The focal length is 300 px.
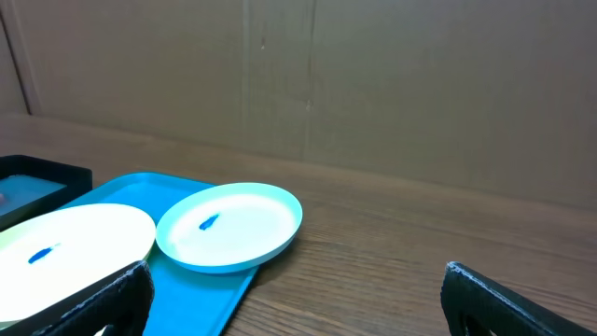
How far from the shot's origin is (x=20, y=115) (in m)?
0.84

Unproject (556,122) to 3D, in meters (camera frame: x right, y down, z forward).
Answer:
(0.426, -0.072, 0.489)

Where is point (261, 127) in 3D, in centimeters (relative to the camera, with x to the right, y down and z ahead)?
(-7.5, -8.6, 66.4)

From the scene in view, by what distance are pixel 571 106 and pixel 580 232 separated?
0.20 metres

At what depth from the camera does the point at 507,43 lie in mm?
471

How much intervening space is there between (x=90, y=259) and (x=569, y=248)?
62.8 cm

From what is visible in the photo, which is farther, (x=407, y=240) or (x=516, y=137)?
(x=516, y=137)

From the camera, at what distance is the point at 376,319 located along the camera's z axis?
0.994 feet

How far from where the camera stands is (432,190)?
22.10 inches

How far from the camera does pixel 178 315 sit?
11.48 inches

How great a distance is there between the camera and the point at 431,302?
32.5 cm

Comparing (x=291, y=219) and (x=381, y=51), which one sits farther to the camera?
(x=381, y=51)

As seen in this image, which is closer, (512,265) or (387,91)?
(512,265)

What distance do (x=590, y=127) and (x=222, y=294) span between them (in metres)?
0.60

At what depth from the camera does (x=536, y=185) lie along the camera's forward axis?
533mm

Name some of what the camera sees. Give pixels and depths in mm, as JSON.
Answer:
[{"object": "yellow-green plate", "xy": [65, 245], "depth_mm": 368}, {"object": "blue plate", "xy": [230, 227], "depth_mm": 413}]

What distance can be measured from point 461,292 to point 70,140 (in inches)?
32.92

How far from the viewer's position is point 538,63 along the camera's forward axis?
0.47 metres
